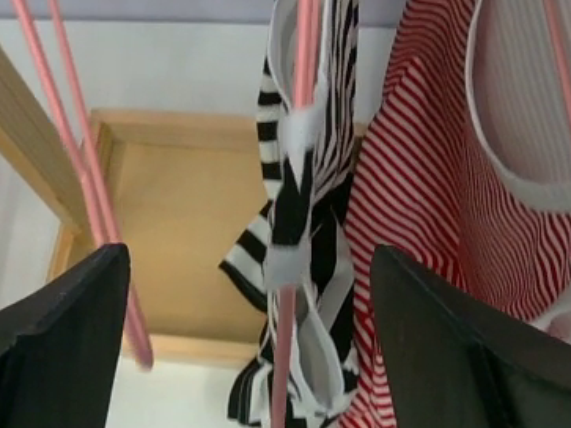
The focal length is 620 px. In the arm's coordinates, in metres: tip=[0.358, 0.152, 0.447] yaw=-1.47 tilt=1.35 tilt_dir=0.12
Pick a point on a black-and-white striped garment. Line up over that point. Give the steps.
Black-and-white striped garment: pixel (296, 236)
Going straight down, the gripper lands at: (264, 315)
Error right in the picture ≈ 0.012 m
Error up in the picture ≈ 0.020 m
Picture right, in the arm's axes = (cos(yaw), sin(yaw)) = (cos(-1.47), sin(-1.47)) = (0.101, -0.995)
Picture up, in the arm's axes = (-sin(yaw), cos(yaw)) = (0.995, 0.101)
Move = error right × picture right + error up × picture up = 0.012 × (0.101, -0.995) + 0.020 × (0.995, 0.101) = (0.021, -0.010) m
New position = tip + move = (0.358, 0.152) + (0.021, -0.010) = (0.379, 0.142) m
Distance to move = √(0.021² + (-0.010)²) = 0.023 m
Lined up to begin with (within 0.02 m)? 0.023 ≥ 0.02, so no
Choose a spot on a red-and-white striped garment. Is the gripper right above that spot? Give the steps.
Red-and-white striped garment: pixel (471, 181)
Going straight down, the gripper lands at: (264, 315)
Error right in the picture ≈ 0.122 m
Error up in the picture ≈ 0.129 m
Picture right, in the arm's axes = (cos(yaw), sin(yaw)) = (cos(-1.47), sin(-1.47)) = (0.101, -0.995)
Picture up, in the arm's axes = (-sin(yaw), cos(yaw)) = (0.995, 0.101)
Move = error right × picture right + error up × picture up = 0.122 × (0.101, -0.995) + 0.129 × (0.995, 0.101) = (0.141, -0.108) m
New position = tip + move = (0.358, 0.152) + (0.141, -0.108) = (0.499, 0.044) m
Distance to move = √(0.141² + (-0.108)²) = 0.178 m
Lined up (within 0.02 m)? 0.178 ≥ 0.02, so no
